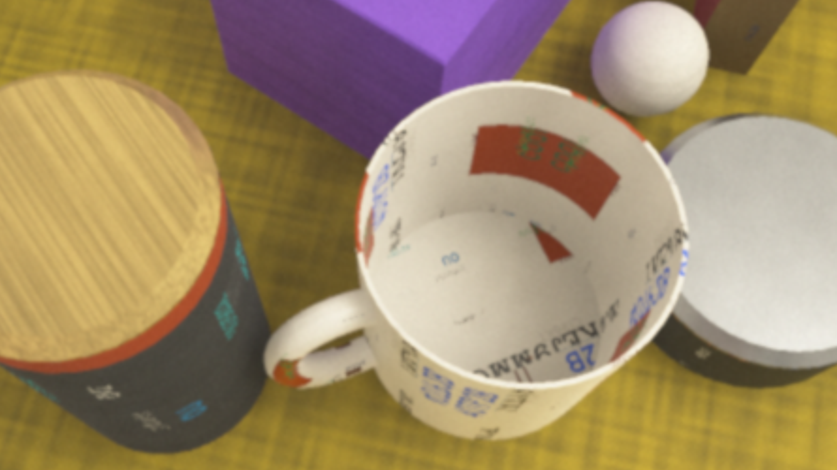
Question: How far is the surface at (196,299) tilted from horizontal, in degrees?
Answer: 90°

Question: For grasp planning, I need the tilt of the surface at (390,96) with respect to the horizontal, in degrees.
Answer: 90°

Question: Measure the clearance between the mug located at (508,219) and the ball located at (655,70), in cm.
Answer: 4.6 cm

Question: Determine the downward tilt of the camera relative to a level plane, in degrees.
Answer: 67°

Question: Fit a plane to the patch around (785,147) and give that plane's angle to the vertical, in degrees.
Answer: 90°

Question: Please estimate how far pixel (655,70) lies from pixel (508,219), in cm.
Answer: 6.7 cm

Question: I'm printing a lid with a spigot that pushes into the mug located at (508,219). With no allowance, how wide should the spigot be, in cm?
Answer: 8.1 cm

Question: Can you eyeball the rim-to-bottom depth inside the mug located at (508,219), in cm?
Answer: 7.8 cm

